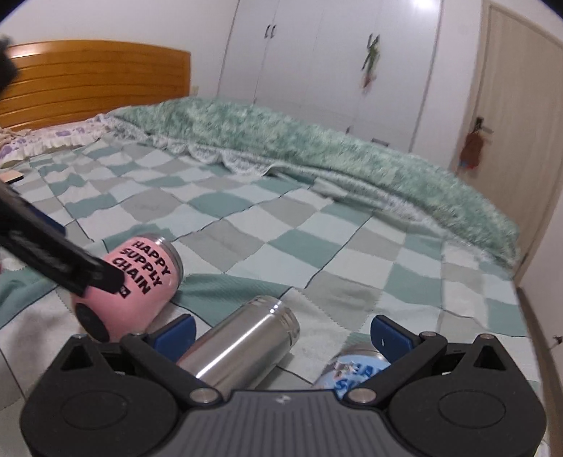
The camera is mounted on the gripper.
Does the pink cup @ <138, 281> lie beyond 30 centimetres of the camera?
Options: Yes | No
No
Which is at less depth: the wooden headboard @ <91, 78> or the steel cup @ <244, 348>?
Options: the steel cup | the wooden headboard
the steel cup
what is distance of the fluffy green blanket @ <320, 151> to the camera
Options: 79.2 centimetres | 53.7 centimetres | 36.4 centimetres | 116.8 centimetres
79.2 centimetres
Depth estimate for the spot at <153, 414>, please.
Options: 8.7 centimetres | 4.2 centimetres
4.2 centimetres
Any idea how far the blue cup @ <356, 368> is from the fluffy green blanket @ <320, 151>?
Options: 117.6 centimetres | 26.1 centimetres | 43.1 centimetres | 71.2 centimetres
71.2 centimetres
